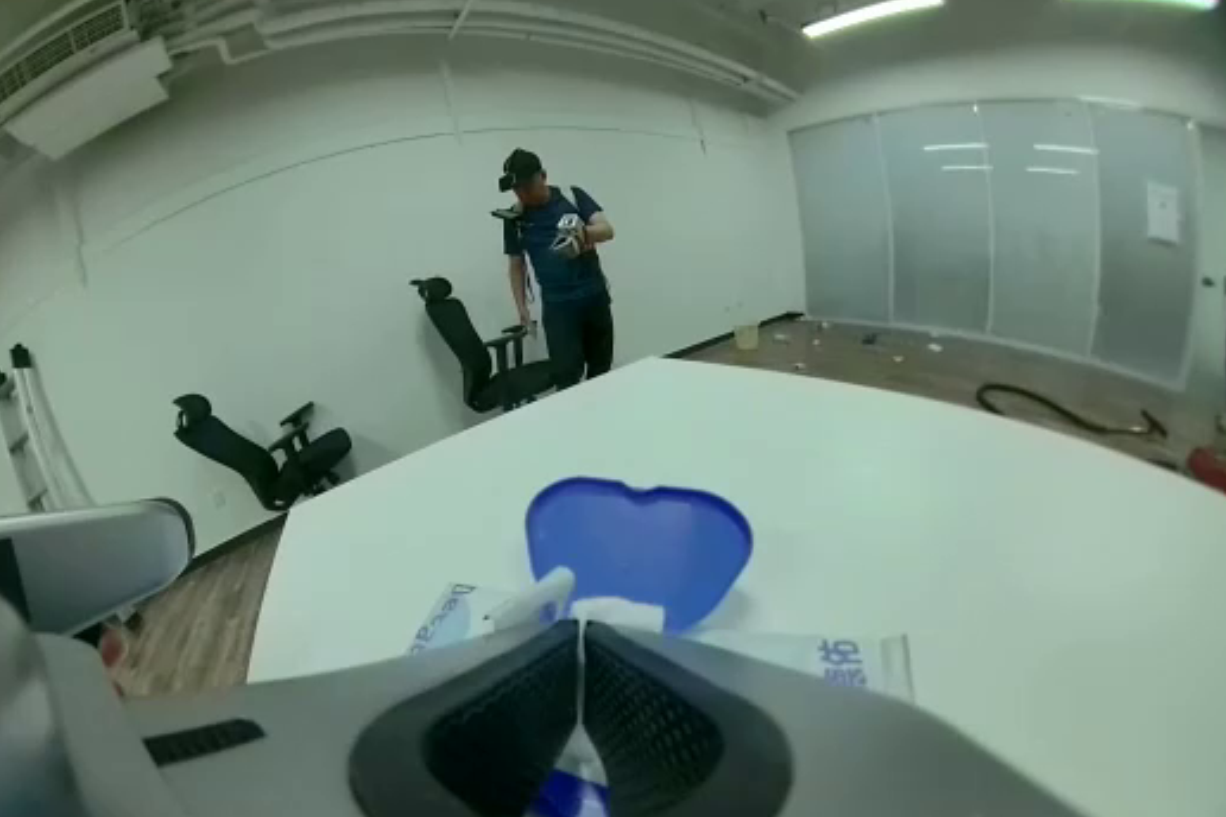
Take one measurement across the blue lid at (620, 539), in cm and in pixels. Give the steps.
Actual size ≈ 9.9 cm
Endpoints: (528, 509), (736, 578)
Size in pixels = √((736 − 528)² + (578 − 509)²) = 219 px
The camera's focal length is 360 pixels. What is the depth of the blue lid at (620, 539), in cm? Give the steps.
Distance from the camera = focal length × actual size ÷ size in pixels = 360 × 9.9 ÷ 219 = 16.3 cm
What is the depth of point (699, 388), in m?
0.408
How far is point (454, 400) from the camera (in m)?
2.267
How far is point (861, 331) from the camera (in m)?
2.929
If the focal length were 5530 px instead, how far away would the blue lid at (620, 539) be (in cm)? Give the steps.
Distance from the camera = focal length × actual size ÷ size in pixels = 5530 × 9.9 ÷ 219 = 250.0 cm
